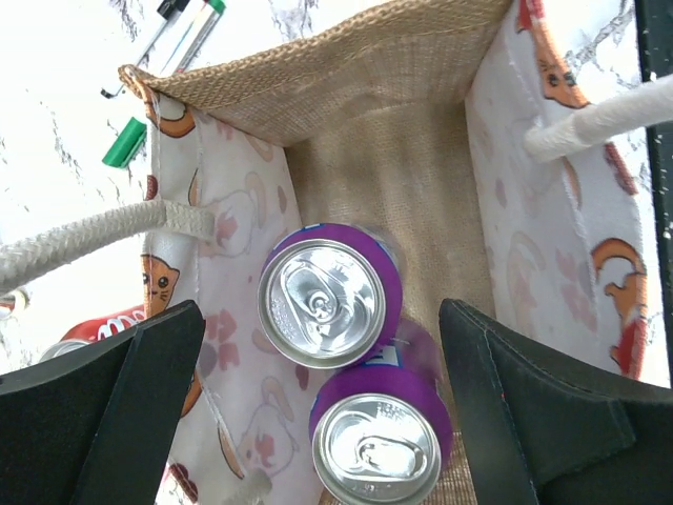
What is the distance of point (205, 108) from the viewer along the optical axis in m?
0.155

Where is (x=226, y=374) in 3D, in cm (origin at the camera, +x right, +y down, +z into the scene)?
(-5.2, 5.3, 18.7)

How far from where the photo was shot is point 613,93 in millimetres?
242

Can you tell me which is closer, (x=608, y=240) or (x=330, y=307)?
(x=608, y=240)

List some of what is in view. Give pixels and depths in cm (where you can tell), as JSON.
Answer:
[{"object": "white rope handle", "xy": [96, 237]}, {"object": "canvas bag", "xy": [347, 63], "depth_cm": 15.2}]

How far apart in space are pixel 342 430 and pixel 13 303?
0.300 m

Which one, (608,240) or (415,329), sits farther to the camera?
(415,329)

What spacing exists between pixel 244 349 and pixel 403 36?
152mm

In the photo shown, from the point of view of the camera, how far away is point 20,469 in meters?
0.065

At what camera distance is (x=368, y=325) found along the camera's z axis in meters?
0.166

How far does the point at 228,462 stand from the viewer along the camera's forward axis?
0.167 meters

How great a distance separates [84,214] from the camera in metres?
0.317

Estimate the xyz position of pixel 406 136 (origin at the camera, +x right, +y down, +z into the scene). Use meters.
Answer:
(0.042, -0.078, 0.264)

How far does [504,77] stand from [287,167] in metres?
0.162

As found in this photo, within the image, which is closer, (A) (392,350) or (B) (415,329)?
(A) (392,350)

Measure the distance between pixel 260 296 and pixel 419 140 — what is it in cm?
15.2

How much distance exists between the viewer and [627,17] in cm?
23.7

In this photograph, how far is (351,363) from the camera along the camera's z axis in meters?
0.185
